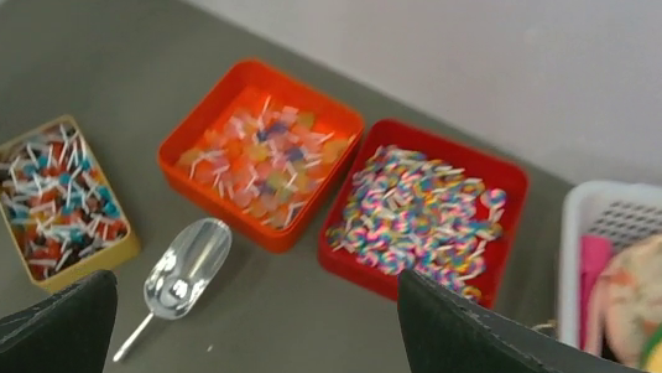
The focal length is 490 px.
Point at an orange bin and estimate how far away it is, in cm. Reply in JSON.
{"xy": [250, 83], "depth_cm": 64.4}
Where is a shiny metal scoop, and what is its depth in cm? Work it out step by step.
Position in the image: (196, 254)
Edge pixels: (149, 277), (191, 308)
Apparent size = sqrt((191 - 149)**2 + (308 - 277)**2) = 52 px
Real size ~ 5.6 cm
Depth = focal length * real size / apparent size = 490 * 5.6 / 52 = 52.8 cm
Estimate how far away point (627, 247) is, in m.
0.507
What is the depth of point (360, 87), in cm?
65.8
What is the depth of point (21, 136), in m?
0.599
